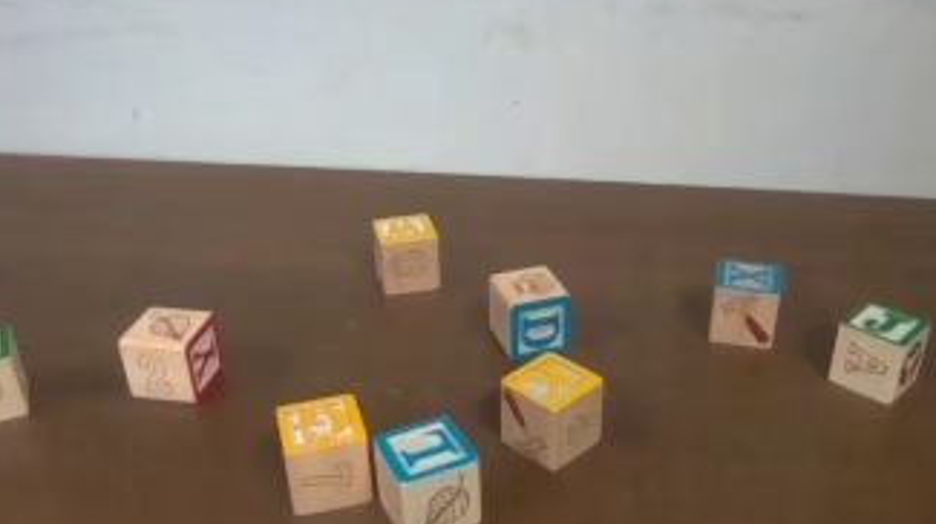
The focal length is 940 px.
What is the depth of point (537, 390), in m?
0.368
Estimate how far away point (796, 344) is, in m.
0.454
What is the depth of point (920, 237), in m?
0.557
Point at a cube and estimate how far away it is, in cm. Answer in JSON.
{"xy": [879, 352], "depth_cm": 40.5}
